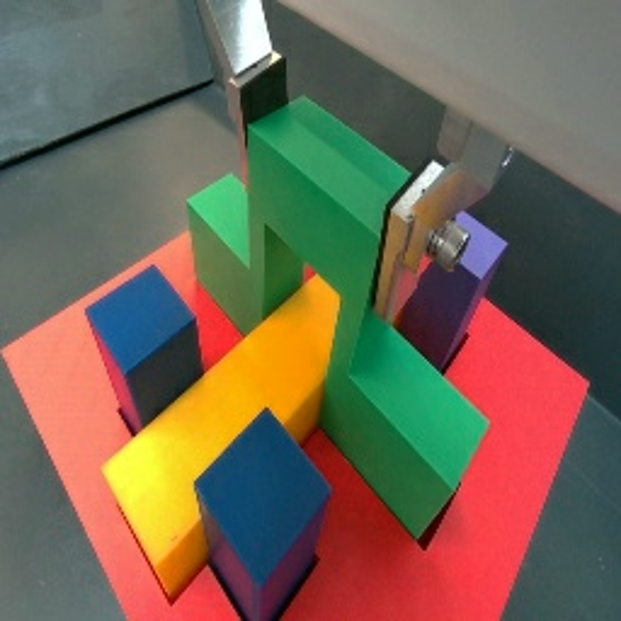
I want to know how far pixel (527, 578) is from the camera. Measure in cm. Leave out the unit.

21.3

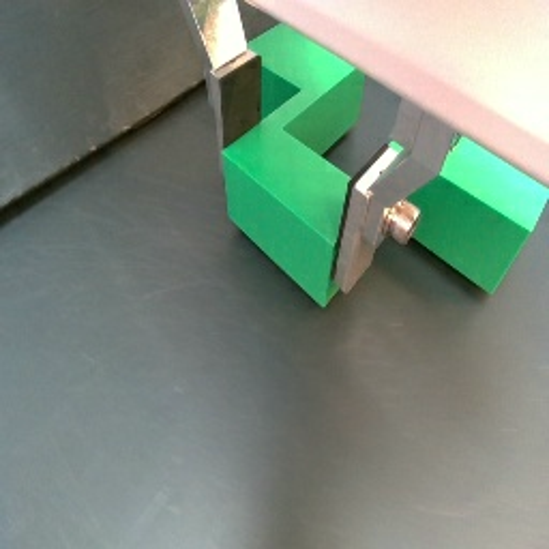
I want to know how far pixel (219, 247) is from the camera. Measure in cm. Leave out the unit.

16.7

